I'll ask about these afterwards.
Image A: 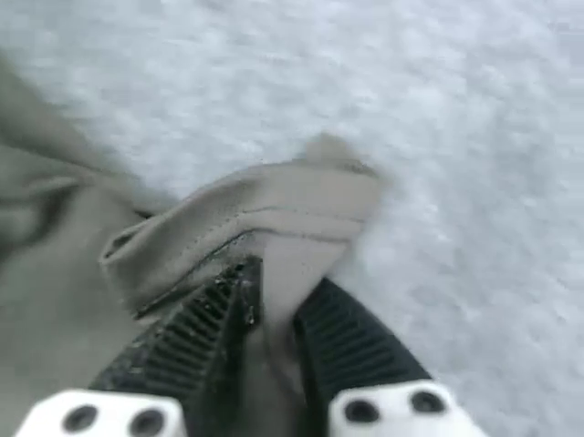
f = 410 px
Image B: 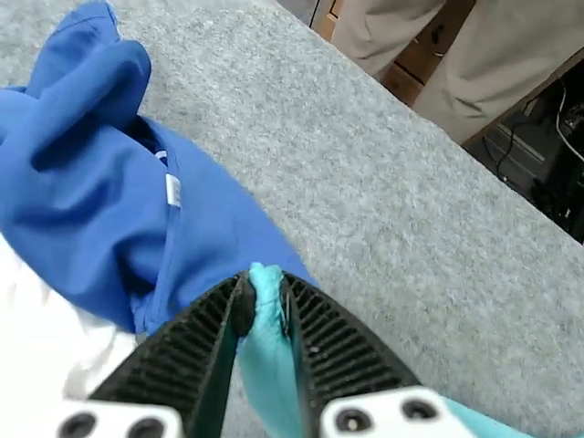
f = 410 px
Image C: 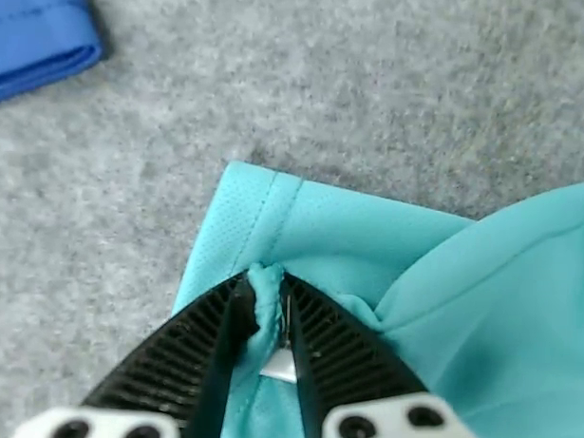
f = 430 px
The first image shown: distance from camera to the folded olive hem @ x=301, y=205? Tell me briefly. Looks like 12.5 cm.
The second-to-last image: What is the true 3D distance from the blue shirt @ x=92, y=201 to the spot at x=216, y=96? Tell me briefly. Just about 13.1 cm.
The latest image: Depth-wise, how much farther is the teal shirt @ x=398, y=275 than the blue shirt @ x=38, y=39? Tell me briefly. By about 2.5 cm.
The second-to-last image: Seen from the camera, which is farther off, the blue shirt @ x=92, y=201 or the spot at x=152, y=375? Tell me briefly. Farther: the blue shirt @ x=92, y=201
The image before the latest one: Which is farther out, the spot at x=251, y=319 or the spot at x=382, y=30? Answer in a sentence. The more distant is the spot at x=382, y=30.
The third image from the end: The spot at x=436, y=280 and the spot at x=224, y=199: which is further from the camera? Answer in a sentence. I think the spot at x=436, y=280.
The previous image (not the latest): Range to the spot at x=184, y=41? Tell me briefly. 29.5 cm.
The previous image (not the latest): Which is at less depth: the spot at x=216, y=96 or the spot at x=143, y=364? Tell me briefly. Closer: the spot at x=143, y=364
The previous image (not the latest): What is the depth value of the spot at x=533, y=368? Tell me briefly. 26.4 cm.
